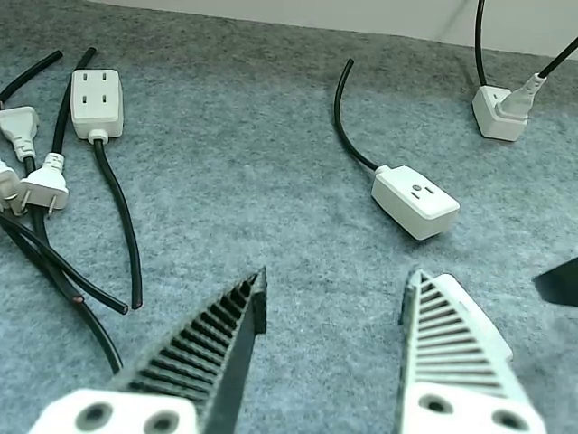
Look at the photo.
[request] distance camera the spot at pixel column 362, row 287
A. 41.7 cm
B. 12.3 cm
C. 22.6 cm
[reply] C
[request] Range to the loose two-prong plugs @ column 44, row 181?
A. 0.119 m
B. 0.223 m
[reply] B
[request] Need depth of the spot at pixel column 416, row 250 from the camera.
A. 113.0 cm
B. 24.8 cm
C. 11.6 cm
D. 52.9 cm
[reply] B
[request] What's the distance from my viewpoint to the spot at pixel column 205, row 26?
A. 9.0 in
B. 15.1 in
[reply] B
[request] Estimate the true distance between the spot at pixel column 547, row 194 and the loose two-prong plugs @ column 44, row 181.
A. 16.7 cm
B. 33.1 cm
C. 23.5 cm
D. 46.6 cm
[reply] B
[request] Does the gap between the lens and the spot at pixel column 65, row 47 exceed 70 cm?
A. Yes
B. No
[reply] B
